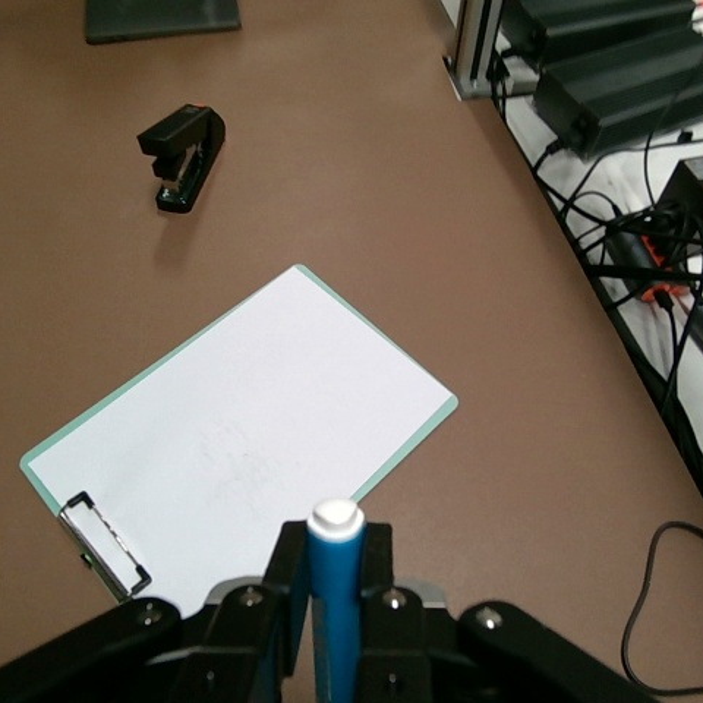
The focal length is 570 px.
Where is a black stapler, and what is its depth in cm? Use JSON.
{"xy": [183, 142], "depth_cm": 58.3}
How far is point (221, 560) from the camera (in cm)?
43.1
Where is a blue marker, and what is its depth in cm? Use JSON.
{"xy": [336, 520], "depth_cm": 15.2}
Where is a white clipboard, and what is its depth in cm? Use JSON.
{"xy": [287, 406], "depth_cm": 50.0}
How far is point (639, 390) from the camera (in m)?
0.525
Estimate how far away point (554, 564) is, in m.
0.441
